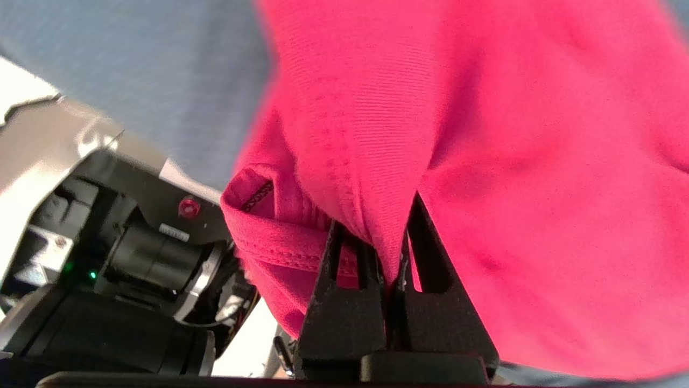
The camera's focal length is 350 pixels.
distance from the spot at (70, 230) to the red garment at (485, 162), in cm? 59.0 cm
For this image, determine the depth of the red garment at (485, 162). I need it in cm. 14.7 cm
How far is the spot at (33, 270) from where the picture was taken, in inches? 20.2 in
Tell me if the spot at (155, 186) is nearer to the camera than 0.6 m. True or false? true
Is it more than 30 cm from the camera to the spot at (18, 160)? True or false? true
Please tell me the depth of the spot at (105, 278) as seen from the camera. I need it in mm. 549 mm
